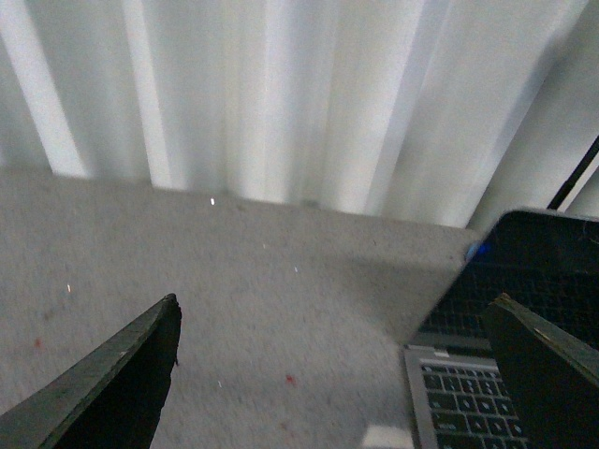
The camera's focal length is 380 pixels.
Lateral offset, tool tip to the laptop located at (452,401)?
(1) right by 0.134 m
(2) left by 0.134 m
1
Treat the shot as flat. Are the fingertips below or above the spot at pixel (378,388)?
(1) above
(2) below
1
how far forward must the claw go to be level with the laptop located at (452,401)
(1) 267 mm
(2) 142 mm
2
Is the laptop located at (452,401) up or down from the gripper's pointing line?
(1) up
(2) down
2
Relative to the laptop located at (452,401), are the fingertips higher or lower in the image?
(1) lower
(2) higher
2
